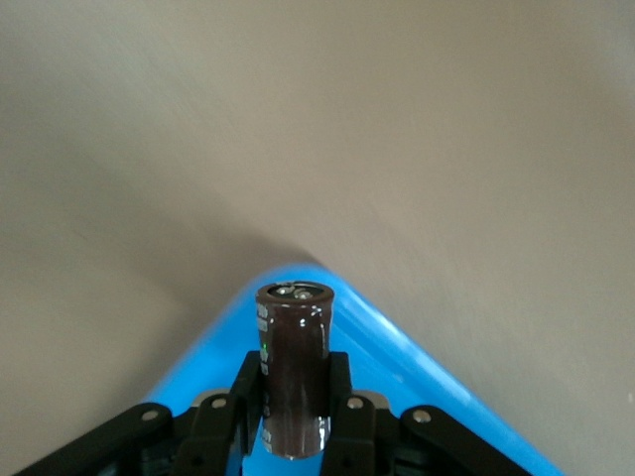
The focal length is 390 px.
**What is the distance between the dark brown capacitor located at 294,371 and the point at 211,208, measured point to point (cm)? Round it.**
11 centimeters

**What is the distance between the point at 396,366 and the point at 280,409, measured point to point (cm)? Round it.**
10 centimeters

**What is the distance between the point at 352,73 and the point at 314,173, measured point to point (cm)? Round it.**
6 centimeters

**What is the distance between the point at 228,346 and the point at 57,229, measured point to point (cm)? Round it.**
11 centimeters

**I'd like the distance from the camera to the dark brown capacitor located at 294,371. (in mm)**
142 millimeters

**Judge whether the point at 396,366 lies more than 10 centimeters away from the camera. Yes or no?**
yes

